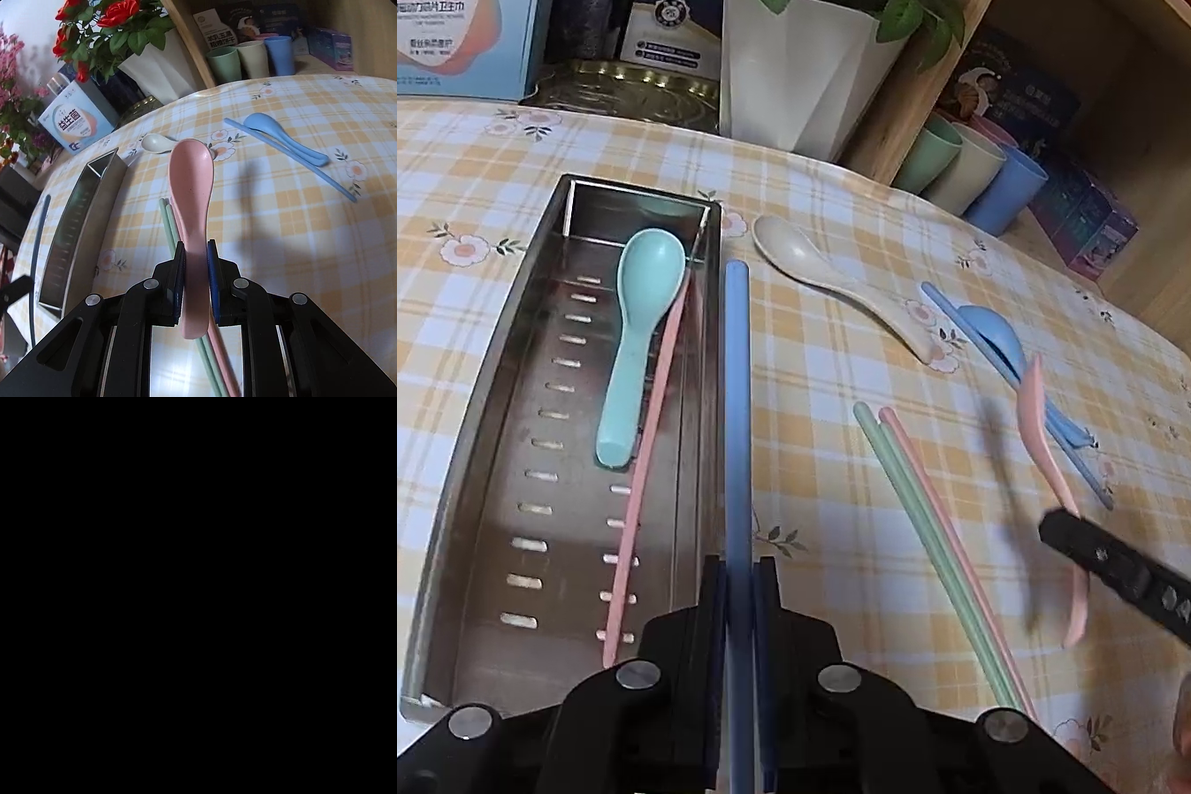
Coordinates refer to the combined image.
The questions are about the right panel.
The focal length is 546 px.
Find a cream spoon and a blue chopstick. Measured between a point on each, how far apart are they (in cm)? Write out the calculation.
Cream spoon: at (837, 285), depth ≈ 35.0 cm
Blue chopstick: at (736, 409), depth ≈ 14.5 cm
Gap across the image ≈ 11.3 cm
Depth gap = 35.0 - 14.5 = 20.5 cm
Total distance = √(gap across the image² + depth gap²) = √(11.3² + 20.5²) = 23.4 cm
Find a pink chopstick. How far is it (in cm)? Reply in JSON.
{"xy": [644, 461], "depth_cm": 23.7}
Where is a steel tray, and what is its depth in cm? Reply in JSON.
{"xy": [458, 461], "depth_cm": 17.1}
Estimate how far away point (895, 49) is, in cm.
37.0
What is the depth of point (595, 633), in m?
0.192
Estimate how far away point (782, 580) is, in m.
0.229
